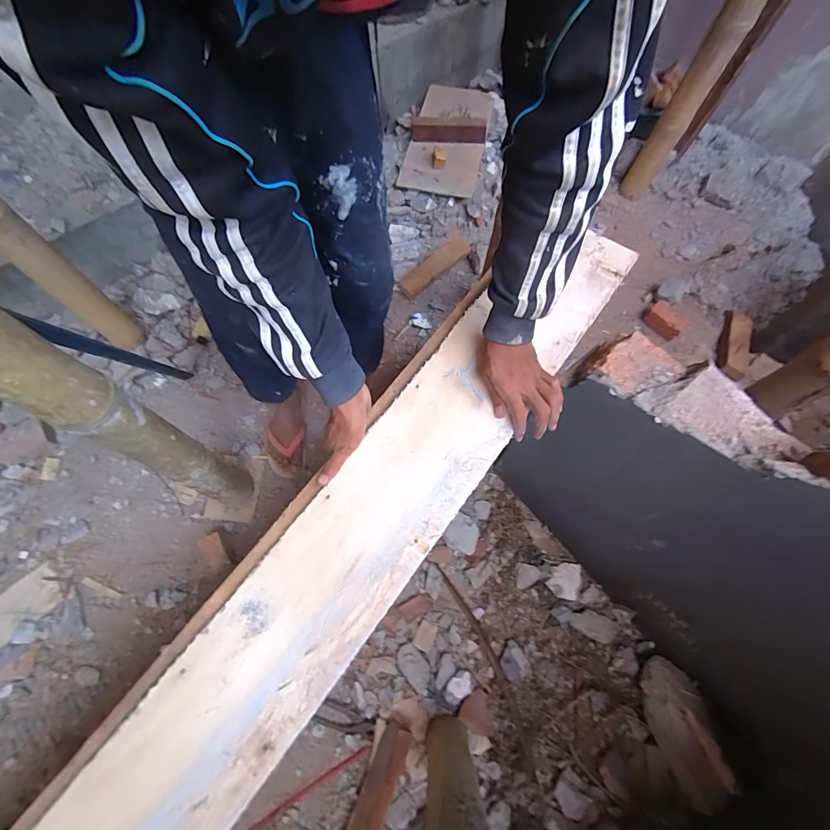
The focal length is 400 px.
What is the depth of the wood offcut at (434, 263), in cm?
121.9
